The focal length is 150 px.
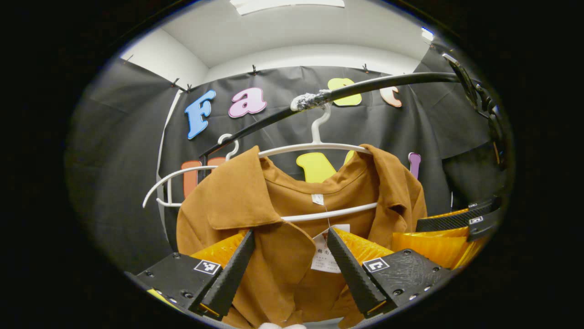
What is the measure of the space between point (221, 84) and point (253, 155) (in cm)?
90.9

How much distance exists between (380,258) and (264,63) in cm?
186.0

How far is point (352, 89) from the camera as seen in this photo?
14.9cm

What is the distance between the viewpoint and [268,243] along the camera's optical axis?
0.445ft

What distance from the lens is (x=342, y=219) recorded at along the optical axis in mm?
160

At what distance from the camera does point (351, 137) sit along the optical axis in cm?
62.2

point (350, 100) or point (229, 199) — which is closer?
point (229, 199)

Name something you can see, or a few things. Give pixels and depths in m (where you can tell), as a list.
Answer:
- brown jacket (237, 196): 0.138 m
- black rail (365, 87): 0.139 m
- white hanger (314, 146)

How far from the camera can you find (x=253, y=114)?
683 millimetres

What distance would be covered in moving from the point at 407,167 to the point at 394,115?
12.74 inches

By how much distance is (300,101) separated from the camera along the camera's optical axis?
0.182 m

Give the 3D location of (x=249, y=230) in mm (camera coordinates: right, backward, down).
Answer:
(-42, -129, 70)

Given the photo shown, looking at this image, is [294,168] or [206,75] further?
[206,75]

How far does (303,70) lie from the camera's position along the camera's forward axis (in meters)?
0.716

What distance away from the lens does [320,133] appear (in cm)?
64.4

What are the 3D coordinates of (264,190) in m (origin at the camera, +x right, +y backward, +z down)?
(-0.027, -0.145, 0.026)

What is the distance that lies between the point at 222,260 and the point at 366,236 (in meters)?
0.169

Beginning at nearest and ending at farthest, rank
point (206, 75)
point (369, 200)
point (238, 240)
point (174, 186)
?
point (238, 240) < point (369, 200) < point (174, 186) < point (206, 75)
